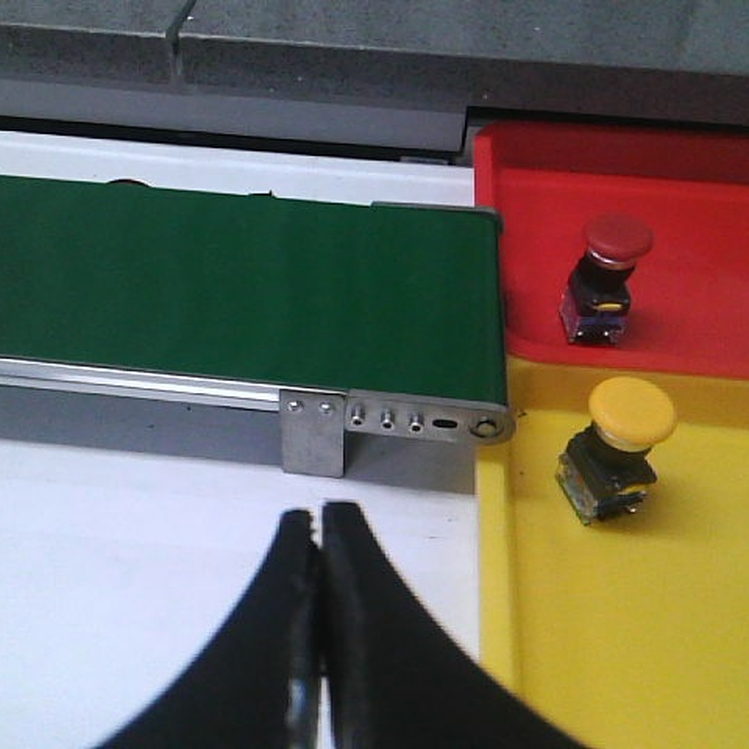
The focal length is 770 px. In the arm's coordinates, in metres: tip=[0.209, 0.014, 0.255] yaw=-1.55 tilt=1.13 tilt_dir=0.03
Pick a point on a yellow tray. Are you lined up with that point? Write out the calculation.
Yellow tray: pixel (659, 624)
Where the gripper would land if lowered vertically: below the image
Gap right in the image ≈ 0.147 m
Gap up in the image ≈ 0.103 m
Image right, in the arm's axes = (cos(yaw), sin(yaw)) = (cos(-1.55), sin(-1.55)) = (0.021, -1.000)
Image up, in the arm's axes = (-sin(yaw), cos(yaw)) = (1.000, 0.021)
Move = gap right * image right + gap up * image up = 0.147 * (0.021, -1.000) + 0.103 * (1.000, 0.021) = (0.106, -0.145) m
New position = tip + move = (0.209, 0.014) + (0.106, -0.145) = (0.315, -0.131) m
Length of the move = sqrt(0.106^2 + (-0.145)^2) = 0.180 m
Lined up (within 0.02 m)? 0.180 >= 0.02, so no
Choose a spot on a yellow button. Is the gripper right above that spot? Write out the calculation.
Yellow button: pixel (632, 409)
Where the gripper would land if lowered vertically: below the image
Gap right in the image ≈ 0.136 m
Gap up in the image ≈ 0.167 m
Image right, in the arm's axes = (cos(yaw), sin(yaw)) = (cos(-1.55), sin(-1.55)) = (0.021, -1.000)
Image up, in the arm's axes = (-sin(yaw), cos(yaw)) = (1.000, 0.021)
Move = gap right * image right + gap up * image up = 0.136 * (0.021, -1.000) + 0.167 * (1.000, 0.021) = (0.170, -0.132) m
New position = tip + move = (0.209, 0.014) + (0.170, -0.132) = (0.379, -0.118) m
Length of the move = sqrt(0.170^2 + (-0.132)^2) = 0.215 m
Lined up (within 0.02 m)? 0.215 >= 0.02, so no
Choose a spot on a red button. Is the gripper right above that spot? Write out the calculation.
Red button: pixel (621, 237)
Where the gripper would land if lowered vertically: below the image
Gap right in the image ≈ 0.164 m
Gap up in the image ≈ 0.289 m
Image right, in the arm's axes = (cos(yaw), sin(yaw)) = (cos(-1.55), sin(-1.55)) = (0.021, -1.000)
Image up, in the arm's axes = (-sin(yaw), cos(yaw)) = (1.000, 0.021)
Move = gap right * image right + gap up * image up = 0.164 * (0.021, -1.000) + 0.289 * (1.000, 0.021) = (0.292, -0.158) m
New position = tip + move = (0.209, 0.014) + (0.292, -0.158) = (0.501, -0.144) m
Length of the move = sqrt(0.292^2 + (-0.158)^2) = 0.332 m
Lined up (within 0.02 m)? 0.332 >= 0.02, so no
